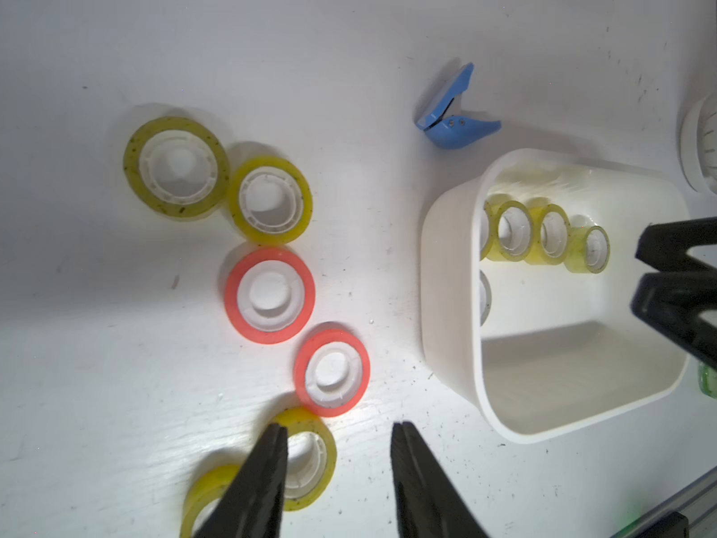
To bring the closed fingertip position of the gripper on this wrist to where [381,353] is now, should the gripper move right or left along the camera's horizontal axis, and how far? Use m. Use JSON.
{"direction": "right", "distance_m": 0.021}

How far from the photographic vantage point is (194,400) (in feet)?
0.55

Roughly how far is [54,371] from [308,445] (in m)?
0.14

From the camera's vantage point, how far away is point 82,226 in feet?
0.47

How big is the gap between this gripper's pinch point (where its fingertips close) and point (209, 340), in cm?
11.1

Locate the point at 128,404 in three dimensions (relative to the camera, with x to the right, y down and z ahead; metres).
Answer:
(-0.122, 0.067, 0.154)

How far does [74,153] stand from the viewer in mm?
143

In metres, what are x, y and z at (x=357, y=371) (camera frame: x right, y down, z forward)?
(-0.001, 0.065, 0.205)

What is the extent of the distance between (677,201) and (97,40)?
1.364 ft

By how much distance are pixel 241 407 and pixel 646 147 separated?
48.9 cm

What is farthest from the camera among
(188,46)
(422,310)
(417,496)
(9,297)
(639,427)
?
(639,427)

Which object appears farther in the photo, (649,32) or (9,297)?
(649,32)

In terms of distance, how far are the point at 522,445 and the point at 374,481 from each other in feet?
0.49

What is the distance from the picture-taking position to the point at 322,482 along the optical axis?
18.2cm

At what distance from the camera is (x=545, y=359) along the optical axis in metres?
0.29

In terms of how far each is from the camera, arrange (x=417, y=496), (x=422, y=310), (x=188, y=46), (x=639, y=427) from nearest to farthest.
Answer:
(x=417, y=496) < (x=188, y=46) < (x=422, y=310) < (x=639, y=427)

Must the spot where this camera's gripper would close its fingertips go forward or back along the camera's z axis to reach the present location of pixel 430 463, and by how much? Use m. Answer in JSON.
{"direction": "back", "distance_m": 0.019}

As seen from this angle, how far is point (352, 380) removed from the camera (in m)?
0.20

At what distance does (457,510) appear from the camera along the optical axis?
0.06 metres

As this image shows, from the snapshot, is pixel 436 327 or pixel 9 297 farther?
pixel 436 327

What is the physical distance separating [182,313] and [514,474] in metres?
0.30

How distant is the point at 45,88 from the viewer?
0.450 ft

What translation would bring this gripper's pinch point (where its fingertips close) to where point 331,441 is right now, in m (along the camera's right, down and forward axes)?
(-0.012, 0.049, 0.089)

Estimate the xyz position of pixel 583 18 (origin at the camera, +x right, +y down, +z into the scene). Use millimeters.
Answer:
(227, -238, 313)

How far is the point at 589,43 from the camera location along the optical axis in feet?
1.04

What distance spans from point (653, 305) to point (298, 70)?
214 millimetres
